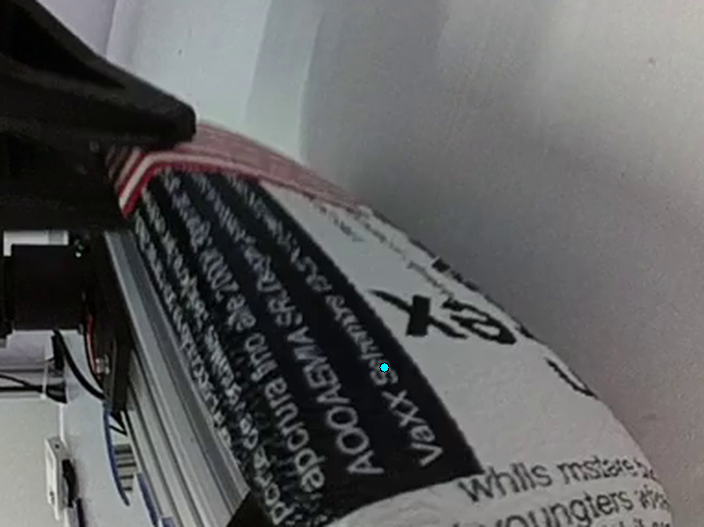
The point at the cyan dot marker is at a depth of 0.07 metres.
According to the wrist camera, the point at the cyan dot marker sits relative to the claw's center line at 0.04 metres up.
